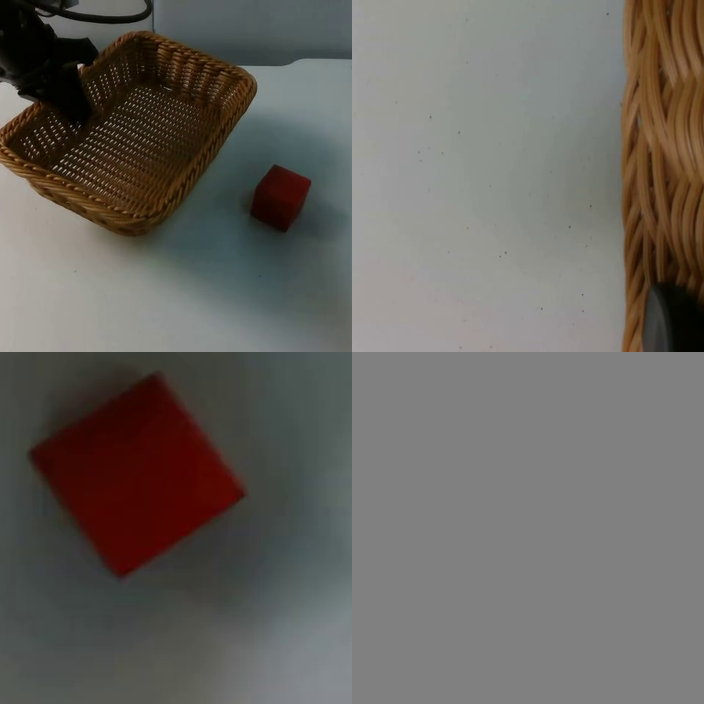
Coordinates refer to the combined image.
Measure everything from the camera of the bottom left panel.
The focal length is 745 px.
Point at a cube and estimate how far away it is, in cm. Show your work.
Position in the image: (137, 472)
Endpoints: (93, 412), (182, 538)
Size in pixels = √((182 - 93)² + (538 - 412)²) = 154 px
Actual size ≈ 4.8 cm
Distance = focal length × actual size / size in pixels = 745 × 4.8 / 154 = 23.2 cm
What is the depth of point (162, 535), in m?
0.232
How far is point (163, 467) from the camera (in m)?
0.233
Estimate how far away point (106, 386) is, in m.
0.282
